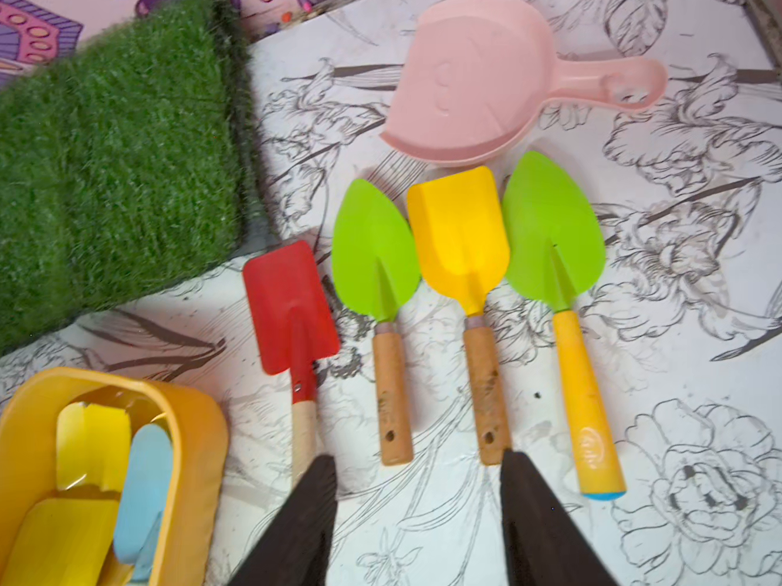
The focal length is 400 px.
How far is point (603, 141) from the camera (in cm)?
29.9
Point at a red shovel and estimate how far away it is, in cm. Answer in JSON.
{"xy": [297, 338], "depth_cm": 31.0}
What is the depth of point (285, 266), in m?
0.321
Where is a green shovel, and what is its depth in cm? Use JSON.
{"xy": [376, 271], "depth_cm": 31.2}
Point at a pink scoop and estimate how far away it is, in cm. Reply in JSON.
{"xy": [485, 71], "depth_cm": 33.2}
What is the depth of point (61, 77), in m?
0.394
